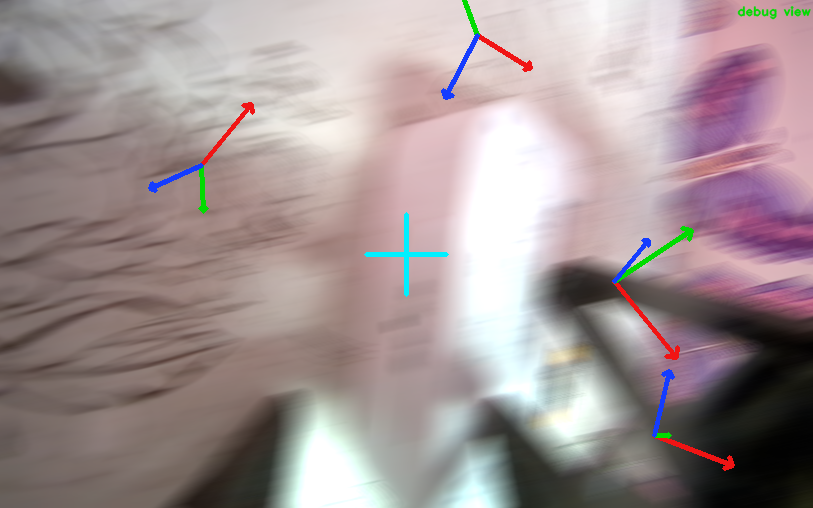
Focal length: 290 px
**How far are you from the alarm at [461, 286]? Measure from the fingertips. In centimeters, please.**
Approximately 4.8cm.

